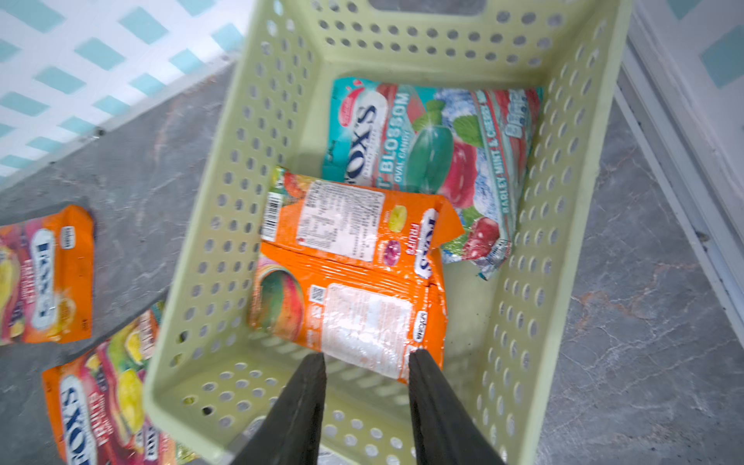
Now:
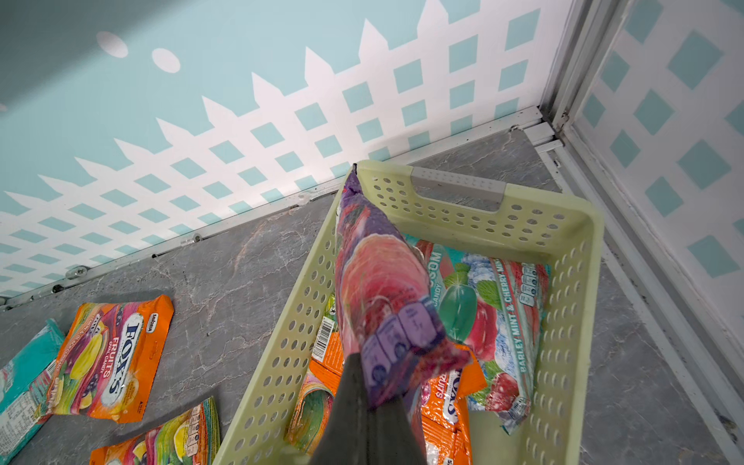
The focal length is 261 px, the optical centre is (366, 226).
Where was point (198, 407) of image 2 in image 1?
[146, 313]
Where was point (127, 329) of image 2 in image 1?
[37, 248]
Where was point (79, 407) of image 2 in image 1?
[10, 336]
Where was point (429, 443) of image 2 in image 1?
[401, 300]
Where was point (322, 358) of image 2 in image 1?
[274, 238]
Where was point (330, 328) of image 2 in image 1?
[278, 203]
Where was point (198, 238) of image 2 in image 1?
[102, 133]
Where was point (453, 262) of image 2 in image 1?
[424, 101]
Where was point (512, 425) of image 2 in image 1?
[490, 270]
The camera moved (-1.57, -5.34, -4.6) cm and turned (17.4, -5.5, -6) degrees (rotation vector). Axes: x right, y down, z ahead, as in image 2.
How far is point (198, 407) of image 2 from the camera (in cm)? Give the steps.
In image 1: (146, 313)
Lens distortion: small, but non-square pixels can throw off triangulation
Depth ≈ 28.9 cm
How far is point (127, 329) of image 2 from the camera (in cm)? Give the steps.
In image 1: (37, 248)
Lens distortion: small
Corrected for the turn = (37, 248) rotated by (-17.4, 5.5, 6) degrees = (77, 293)
Parallax in x = 77 - 127 = -50 px
Pixels from centre = 77 - 366 = -289 px
Depth = (focal length * move right - pixels from centre * move ahead) / parallax = (261 * (-1.57) - (-289) * (-4.6)) / (-50) = (-409.77 - 1329.4) / (-50) = -1739.17 / (-50) = 34.8 cm
